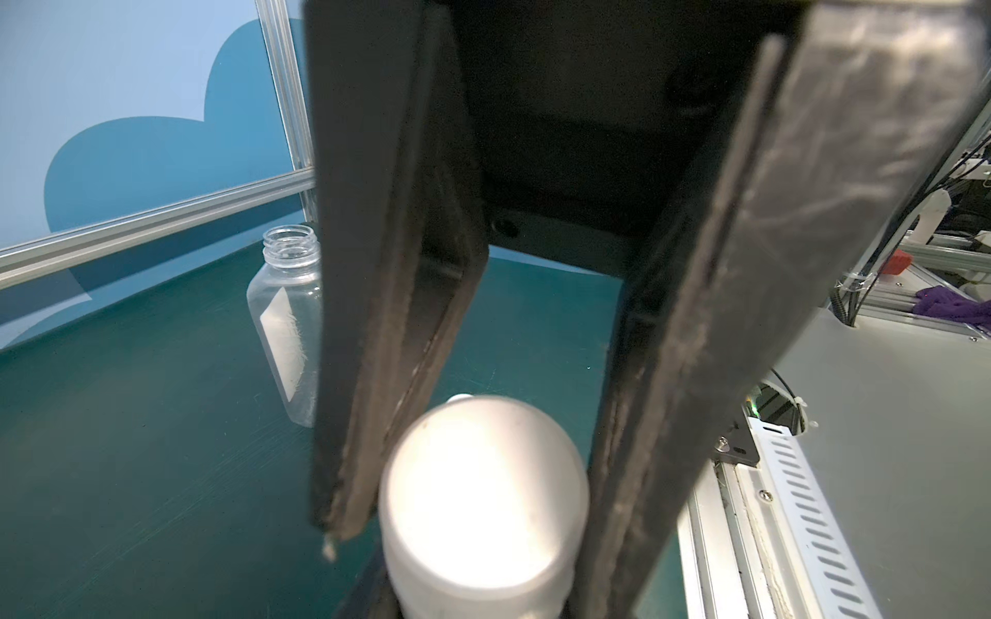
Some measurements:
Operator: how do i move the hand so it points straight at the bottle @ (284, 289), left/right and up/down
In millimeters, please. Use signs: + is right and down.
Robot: [-144, -6]
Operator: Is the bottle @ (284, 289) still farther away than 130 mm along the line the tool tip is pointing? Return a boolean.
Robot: true
